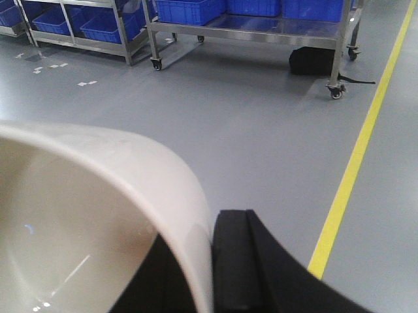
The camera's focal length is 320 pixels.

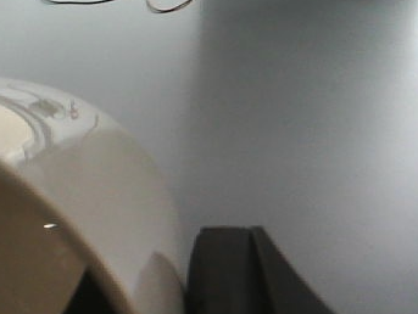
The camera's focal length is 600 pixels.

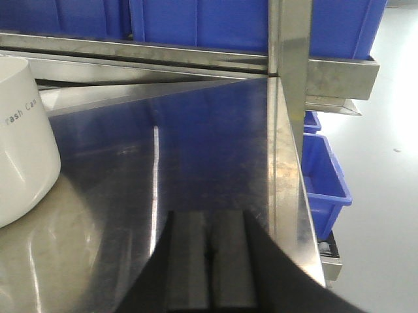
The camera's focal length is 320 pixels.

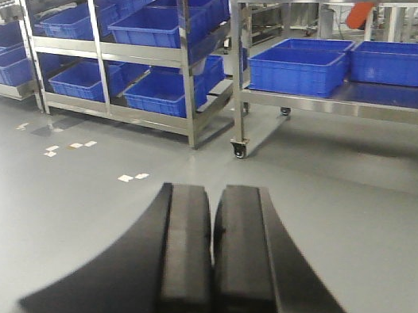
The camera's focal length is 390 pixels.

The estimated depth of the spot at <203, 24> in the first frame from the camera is 2.3 m.
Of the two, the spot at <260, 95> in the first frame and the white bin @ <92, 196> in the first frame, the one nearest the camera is the white bin @ <92, 196> in the first frame.
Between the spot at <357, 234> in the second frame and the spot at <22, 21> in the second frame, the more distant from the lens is the spot at <22, 21> in the second frame.
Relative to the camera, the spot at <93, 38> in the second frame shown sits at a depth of 2.1 m.
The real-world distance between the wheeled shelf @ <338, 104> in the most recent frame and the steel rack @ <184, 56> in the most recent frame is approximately 0.8 m.
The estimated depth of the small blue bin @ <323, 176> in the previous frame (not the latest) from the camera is 1.0 m.
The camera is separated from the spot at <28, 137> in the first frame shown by 0.1 m.
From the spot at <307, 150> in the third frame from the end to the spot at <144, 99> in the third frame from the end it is 0.5 m.
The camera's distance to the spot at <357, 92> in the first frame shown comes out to 2.1 m.
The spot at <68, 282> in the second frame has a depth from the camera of 0.2 m.
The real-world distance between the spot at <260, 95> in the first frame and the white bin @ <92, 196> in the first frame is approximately 2.1 m.
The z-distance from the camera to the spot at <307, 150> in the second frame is 1.6 m.
